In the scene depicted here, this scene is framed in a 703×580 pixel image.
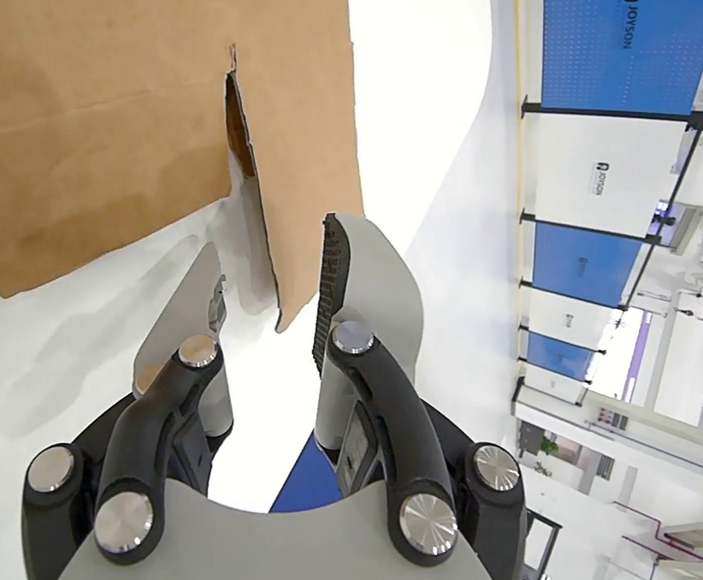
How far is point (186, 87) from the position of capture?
10.6 cm

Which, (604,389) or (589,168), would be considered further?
(604,389)

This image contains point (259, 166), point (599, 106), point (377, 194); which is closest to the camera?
point (259, 166)

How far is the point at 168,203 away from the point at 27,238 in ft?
0.120

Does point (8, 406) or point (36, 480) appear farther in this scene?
point (8, 406)

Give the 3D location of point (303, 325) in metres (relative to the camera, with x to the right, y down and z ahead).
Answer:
(-0.027, 0.018, 0.196)

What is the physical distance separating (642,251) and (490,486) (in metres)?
4.624

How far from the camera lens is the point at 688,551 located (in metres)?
5.769

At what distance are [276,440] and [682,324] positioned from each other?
22.706 ft

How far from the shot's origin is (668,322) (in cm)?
572.9

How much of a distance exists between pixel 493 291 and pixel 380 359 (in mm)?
3763

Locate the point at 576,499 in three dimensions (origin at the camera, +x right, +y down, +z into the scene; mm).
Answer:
(3048, 2906, 6224)

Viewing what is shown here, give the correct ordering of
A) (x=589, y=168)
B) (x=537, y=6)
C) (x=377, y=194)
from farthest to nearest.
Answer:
1. (x=589, y=168)
2. (x=537, y=6)
3. (x=377, y=194)

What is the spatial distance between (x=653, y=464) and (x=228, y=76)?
6.612 m

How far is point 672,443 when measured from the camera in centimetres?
516.3

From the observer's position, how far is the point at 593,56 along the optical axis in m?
2.639

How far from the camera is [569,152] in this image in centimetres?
342.8

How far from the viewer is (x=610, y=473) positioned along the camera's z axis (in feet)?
20.304

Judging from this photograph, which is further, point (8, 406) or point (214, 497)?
point (214, 497)

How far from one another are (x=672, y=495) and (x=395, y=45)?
765.5cm

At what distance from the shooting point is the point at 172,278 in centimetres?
12.6

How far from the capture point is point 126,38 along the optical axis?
88mm

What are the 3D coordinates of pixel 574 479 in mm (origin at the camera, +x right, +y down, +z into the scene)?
(3062, 2683, 6330)
